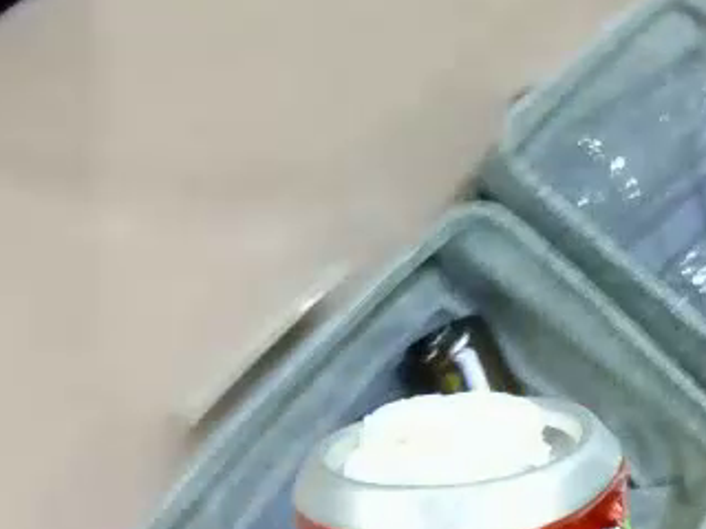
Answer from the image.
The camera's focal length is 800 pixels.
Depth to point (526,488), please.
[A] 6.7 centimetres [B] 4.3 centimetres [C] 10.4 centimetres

[C]

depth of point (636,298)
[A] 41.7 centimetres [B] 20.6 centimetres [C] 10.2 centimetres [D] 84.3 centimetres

[A]

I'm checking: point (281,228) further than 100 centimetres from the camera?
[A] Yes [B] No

[B]

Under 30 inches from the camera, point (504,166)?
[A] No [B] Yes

[B]

